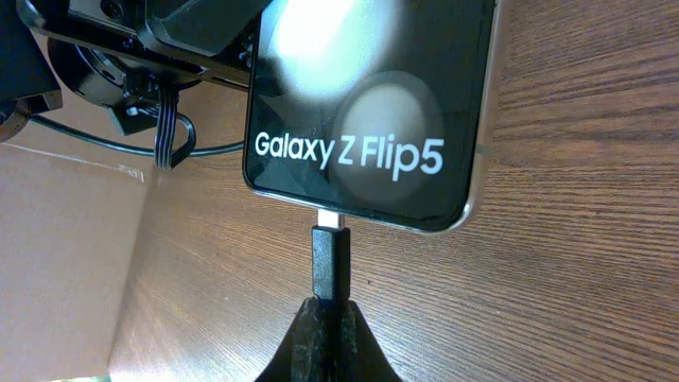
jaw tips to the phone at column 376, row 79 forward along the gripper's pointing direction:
0.012 meters
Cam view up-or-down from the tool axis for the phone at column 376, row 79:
up
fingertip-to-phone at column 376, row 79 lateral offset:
right by 0.009 meters
